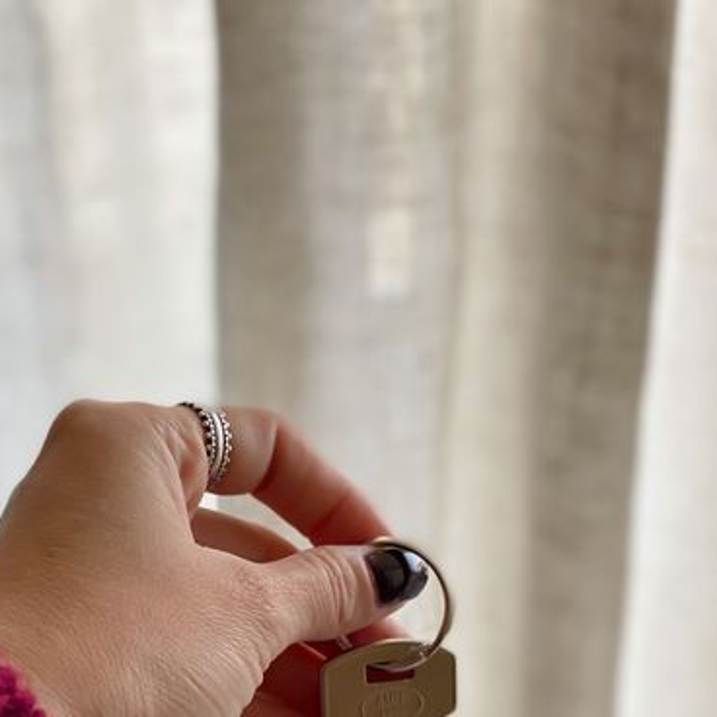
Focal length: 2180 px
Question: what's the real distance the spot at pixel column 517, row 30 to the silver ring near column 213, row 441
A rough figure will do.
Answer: 5 in

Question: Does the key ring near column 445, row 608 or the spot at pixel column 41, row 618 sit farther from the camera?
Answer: the key ring near column 445, row 608

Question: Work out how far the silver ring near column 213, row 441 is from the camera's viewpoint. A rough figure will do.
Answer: 19 in

